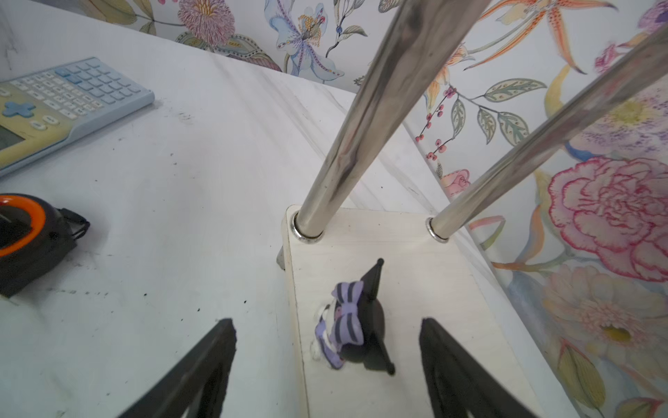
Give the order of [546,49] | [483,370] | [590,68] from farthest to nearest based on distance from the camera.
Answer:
[546,49]
[590,68]
[483,370]

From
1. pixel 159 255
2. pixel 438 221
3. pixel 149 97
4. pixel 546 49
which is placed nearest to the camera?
pixel 159 255

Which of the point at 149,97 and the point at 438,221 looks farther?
the point at 149,97

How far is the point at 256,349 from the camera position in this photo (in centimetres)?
19.2

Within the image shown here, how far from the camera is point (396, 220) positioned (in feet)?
0.821

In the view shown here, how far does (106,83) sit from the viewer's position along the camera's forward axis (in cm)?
26.4

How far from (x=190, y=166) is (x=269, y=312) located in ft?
0.568

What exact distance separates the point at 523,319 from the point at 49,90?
0.669 meters

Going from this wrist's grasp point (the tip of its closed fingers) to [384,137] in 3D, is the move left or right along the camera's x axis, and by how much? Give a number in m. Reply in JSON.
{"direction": "right", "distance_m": 0.033}

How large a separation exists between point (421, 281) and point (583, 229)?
293 mm

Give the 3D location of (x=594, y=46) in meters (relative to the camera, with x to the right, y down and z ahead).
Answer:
(0.371, -0.192, 0.321)

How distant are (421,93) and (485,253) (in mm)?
426

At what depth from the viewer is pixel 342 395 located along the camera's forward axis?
0.140 meters

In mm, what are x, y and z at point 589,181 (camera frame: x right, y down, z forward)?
(365, -20, 322)

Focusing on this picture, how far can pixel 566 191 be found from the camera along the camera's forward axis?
341 millimetres

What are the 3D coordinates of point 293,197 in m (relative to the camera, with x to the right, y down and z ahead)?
(-0.041, 0.001, 0.297)

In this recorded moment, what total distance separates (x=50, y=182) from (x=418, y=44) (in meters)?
0.297

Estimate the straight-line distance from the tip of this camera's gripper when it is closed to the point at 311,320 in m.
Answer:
0.070

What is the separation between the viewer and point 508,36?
0.411 m

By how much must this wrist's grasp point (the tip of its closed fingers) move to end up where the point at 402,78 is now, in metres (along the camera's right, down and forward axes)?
(0.035, -0.099, 0.008)

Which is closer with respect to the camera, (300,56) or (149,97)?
(149,97)

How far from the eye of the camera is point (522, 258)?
1.249ft

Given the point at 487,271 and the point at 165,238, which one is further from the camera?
the point at 487,271

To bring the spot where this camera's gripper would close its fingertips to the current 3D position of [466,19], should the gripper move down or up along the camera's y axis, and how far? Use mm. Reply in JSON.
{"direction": "up", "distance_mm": 113}

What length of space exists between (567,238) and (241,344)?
0.447m

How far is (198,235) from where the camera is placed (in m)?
0.225

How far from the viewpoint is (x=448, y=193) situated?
496mm
